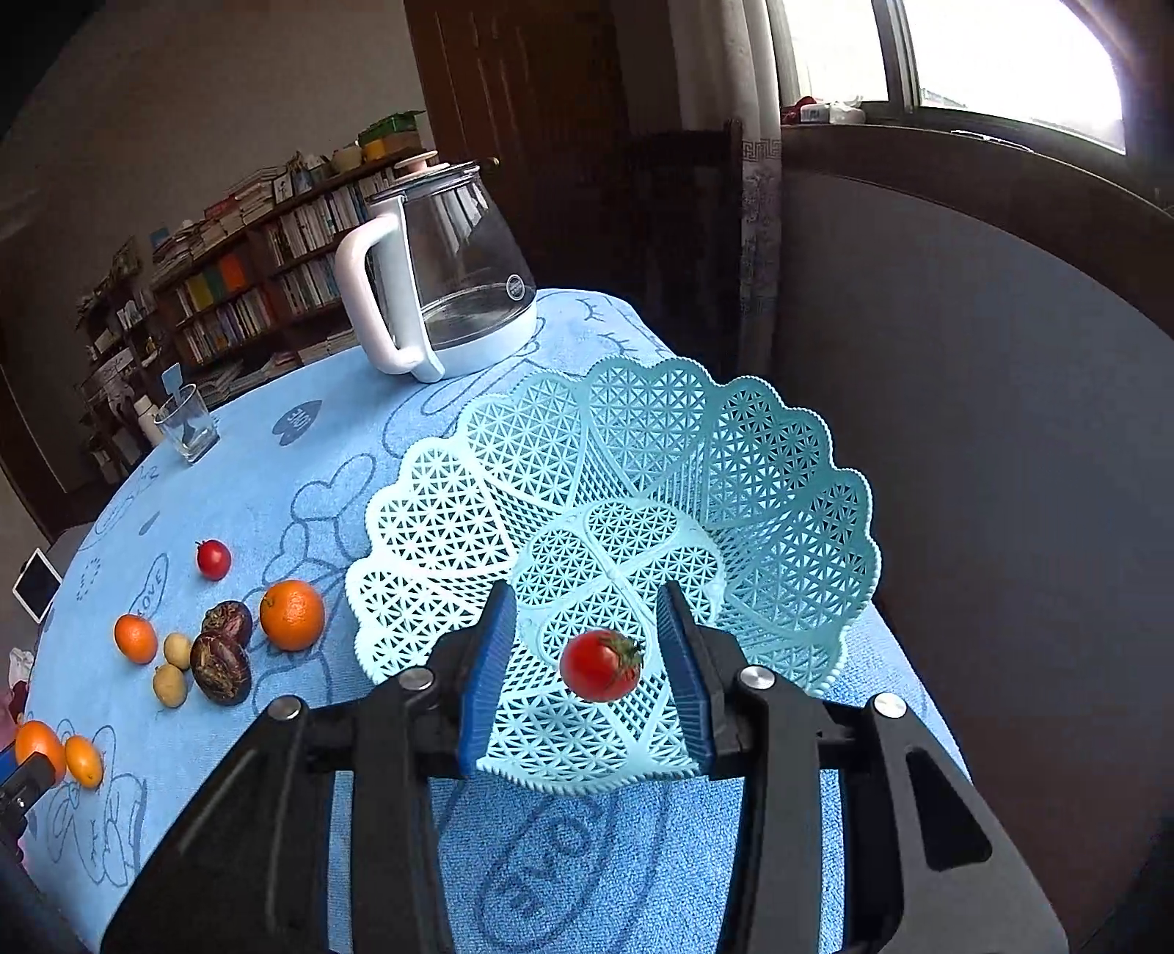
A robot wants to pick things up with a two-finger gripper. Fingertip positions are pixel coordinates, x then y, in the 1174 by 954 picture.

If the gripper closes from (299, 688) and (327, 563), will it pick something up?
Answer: Yes

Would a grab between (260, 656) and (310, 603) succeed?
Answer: No

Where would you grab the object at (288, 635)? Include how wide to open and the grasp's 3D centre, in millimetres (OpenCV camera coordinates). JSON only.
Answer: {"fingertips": [[302, 574], [307, 680]], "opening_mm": 75, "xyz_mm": [-151, 77, 203]}

